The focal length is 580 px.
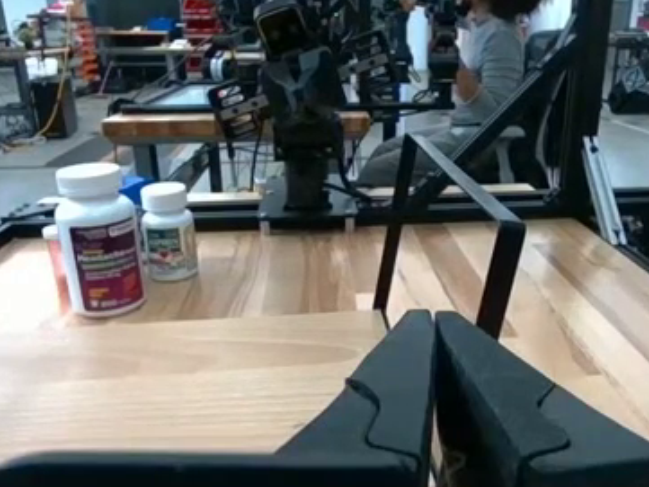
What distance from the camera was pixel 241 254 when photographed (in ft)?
2.20

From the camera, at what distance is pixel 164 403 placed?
341mm

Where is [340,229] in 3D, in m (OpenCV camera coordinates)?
(0.022, -0.018, 0.736)

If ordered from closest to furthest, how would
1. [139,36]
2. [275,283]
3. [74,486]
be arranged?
[74,486]
[275,283]
[139,36]

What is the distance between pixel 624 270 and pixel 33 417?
0.54m

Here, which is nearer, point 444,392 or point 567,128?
point 444,392

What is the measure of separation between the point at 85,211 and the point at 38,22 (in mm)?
4750

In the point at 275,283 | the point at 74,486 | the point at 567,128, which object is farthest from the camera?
the point at 567,128

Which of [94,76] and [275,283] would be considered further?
[94,76]

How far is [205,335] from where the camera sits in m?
0.41

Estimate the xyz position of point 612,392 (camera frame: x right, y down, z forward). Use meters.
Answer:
(0.202, 0.105, 0.389)

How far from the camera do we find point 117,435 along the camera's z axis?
1.038 feet

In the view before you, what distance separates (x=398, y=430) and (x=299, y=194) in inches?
27.19

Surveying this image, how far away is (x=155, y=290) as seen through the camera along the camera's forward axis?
23.39 inches

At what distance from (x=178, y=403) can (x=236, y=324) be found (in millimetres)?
91

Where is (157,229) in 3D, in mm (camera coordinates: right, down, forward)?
(-161, -14, 588)

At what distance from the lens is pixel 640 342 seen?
1.463ft

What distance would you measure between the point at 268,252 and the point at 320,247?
5.9 centimetres

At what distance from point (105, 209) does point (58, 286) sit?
13.1 centimetres

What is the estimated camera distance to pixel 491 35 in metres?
1.45

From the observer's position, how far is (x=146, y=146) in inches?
70.88

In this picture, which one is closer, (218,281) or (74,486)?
(74,486)

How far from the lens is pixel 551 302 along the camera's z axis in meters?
0.53
